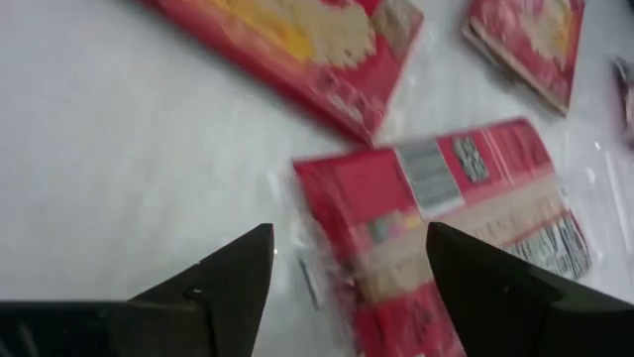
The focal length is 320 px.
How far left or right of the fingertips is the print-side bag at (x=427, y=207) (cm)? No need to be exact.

Estimate: 4 cm to the right.

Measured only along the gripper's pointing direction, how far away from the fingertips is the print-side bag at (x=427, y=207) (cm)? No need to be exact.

4 cm.

